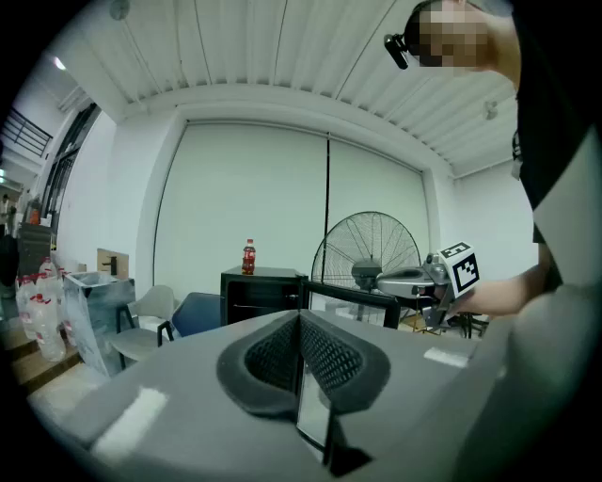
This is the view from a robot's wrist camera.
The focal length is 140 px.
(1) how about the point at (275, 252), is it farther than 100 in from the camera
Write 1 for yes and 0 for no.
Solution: 0
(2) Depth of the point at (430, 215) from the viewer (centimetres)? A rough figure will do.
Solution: 179 cm
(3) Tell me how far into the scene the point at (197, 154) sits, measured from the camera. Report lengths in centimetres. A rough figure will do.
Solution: 117 cm
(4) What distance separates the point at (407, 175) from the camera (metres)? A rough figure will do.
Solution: 1.81 m
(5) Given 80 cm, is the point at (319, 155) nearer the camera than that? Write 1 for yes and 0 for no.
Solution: 0
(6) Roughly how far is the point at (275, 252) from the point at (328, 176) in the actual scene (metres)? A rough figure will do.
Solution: 1.00 m
